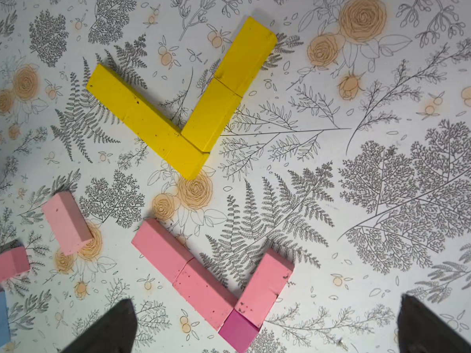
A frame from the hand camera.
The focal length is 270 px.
Query: If the photo is rotated 90 degrees clockwise, which ends up farther left: the matte pink brick at (238, 331) or the pink block at (64, 217)?
Result: the matte pink brick
Query: To get the pink block at (64, 217) out of the picture by the longest sideways route, do I slide it right or left?
Result: right
Query: Would a leftward swipe starting at the pink block at (64, 217), as seen by the camera, head toward the matte pink brick at (238, 331)?
Result: no
